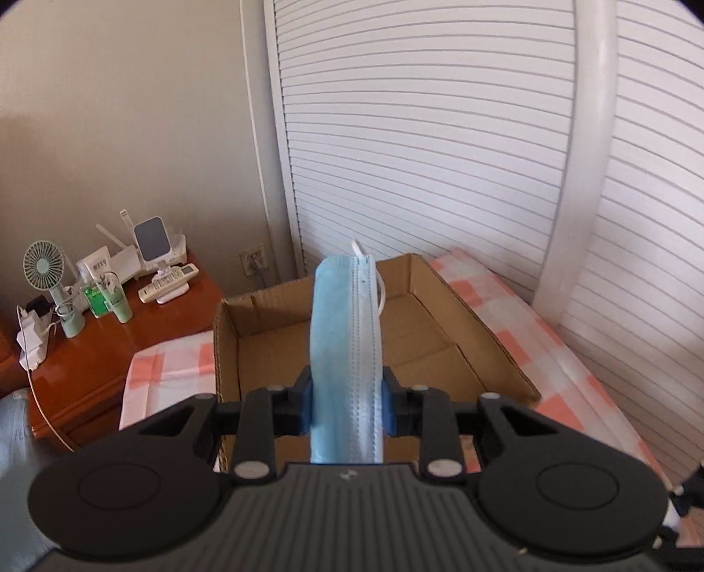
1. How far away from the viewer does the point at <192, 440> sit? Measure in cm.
6.7 centimeters
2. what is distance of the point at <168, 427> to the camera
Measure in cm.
7.7 centimeters
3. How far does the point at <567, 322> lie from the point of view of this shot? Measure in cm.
39.7 centimeters
